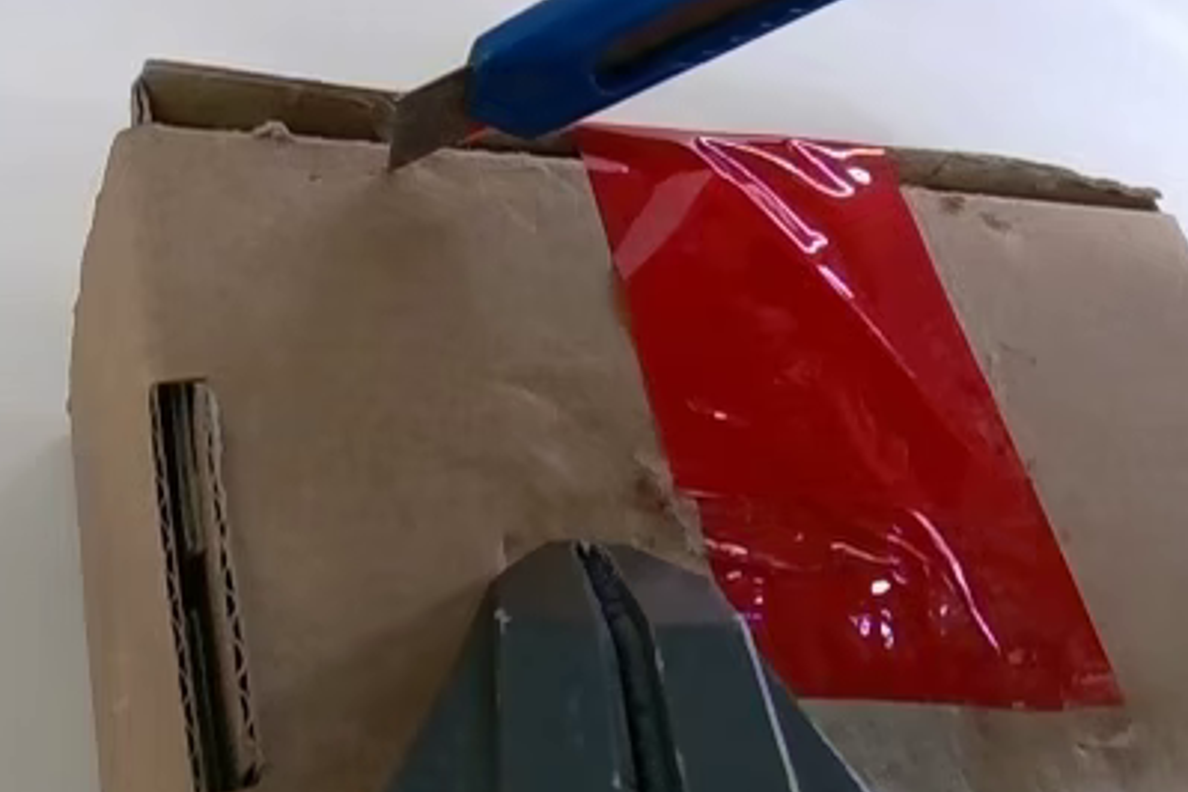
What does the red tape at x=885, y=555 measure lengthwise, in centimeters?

6.6 cm.

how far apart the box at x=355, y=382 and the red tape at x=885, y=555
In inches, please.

2.2 in.

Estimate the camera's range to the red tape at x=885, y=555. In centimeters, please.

11.8 cm.

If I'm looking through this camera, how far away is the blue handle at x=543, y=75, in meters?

0.102 m.

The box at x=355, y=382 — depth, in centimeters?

10.5 cm.

